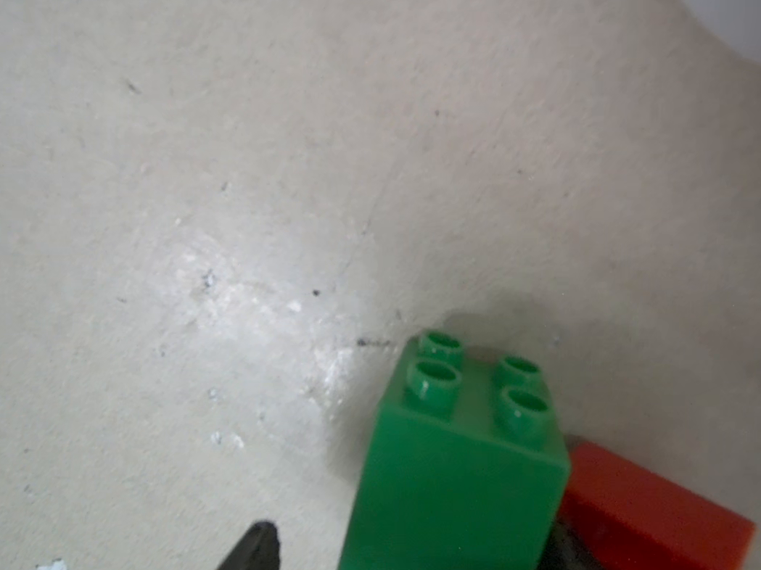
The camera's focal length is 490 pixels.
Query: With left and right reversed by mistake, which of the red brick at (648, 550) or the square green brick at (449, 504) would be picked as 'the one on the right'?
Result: the square green brick
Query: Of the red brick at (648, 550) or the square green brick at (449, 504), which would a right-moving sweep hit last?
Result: the red brick
